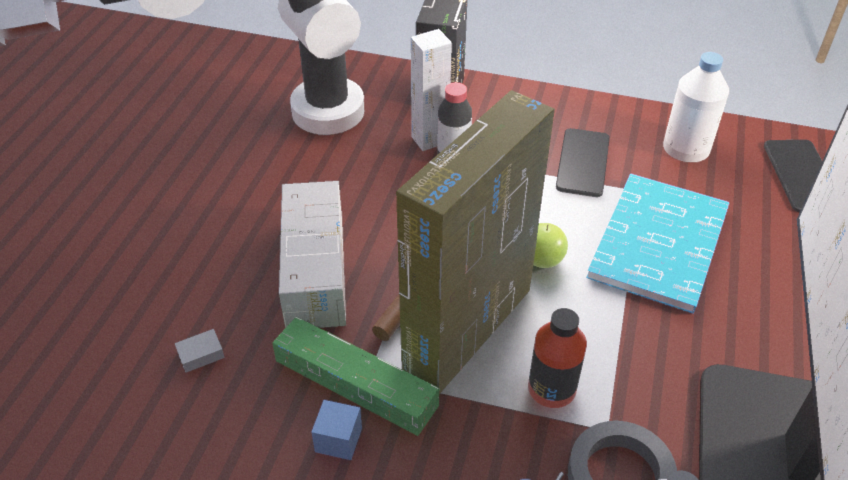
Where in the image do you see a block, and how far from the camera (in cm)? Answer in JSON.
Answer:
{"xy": [199, 350], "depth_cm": 102.0}

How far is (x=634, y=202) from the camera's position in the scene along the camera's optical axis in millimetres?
1198

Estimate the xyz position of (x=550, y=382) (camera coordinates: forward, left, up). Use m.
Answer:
(0.950, -0.140, -0.157)

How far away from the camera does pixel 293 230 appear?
3.554 ft

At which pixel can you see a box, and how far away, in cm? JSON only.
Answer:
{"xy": [357, 375], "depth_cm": 97.1}

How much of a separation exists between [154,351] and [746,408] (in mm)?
696

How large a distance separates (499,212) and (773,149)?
1.983 ft

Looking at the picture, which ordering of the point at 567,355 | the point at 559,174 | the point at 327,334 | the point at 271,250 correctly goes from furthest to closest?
the point at 559,174 → the point at 271,250 → the point at 327,334 → the point at 567,355

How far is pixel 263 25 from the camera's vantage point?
2.827m

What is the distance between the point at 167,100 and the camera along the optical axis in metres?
1.385

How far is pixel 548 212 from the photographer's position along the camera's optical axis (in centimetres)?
120.5

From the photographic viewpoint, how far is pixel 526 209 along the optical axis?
959 mm

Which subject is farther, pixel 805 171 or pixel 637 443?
pixel 805 171

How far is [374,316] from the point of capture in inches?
42.44

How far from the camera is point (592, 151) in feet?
4.213

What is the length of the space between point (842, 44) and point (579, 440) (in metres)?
2.327

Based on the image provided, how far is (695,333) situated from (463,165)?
0.419 m

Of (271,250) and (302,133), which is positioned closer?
(271,250)

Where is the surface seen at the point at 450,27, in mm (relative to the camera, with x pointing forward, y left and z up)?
(1258, -39, 311)
